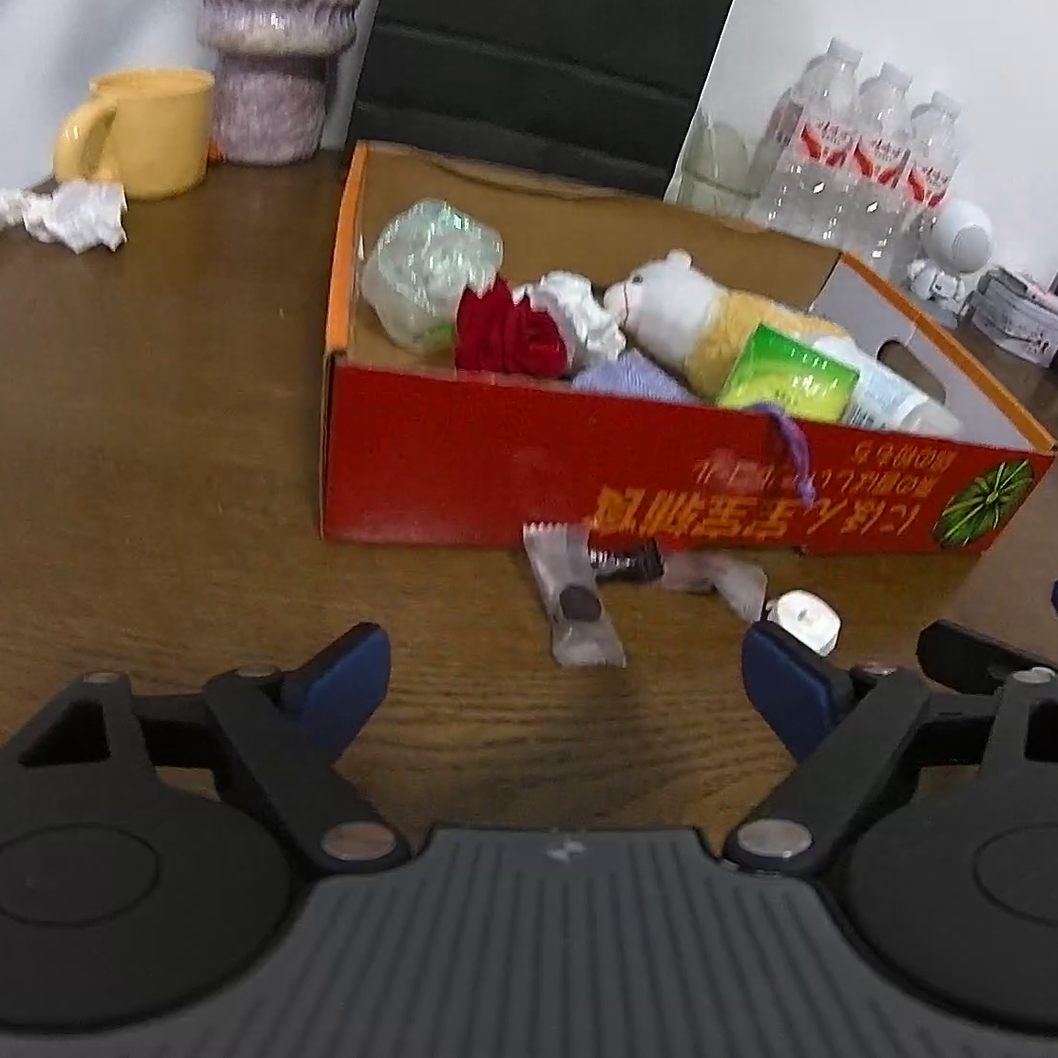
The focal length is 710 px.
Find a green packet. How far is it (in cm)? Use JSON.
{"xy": [780, 369], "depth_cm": 28.7}
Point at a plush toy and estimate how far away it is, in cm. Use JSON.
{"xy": [669, 309], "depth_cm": 35.6}
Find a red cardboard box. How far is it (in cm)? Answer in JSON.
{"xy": [432, 454], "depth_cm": 20.7}
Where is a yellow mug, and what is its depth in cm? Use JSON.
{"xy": [142, 125], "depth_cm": 36.9}
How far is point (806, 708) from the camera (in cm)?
11.3
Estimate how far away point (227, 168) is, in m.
0.479
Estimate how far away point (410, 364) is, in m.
0.319
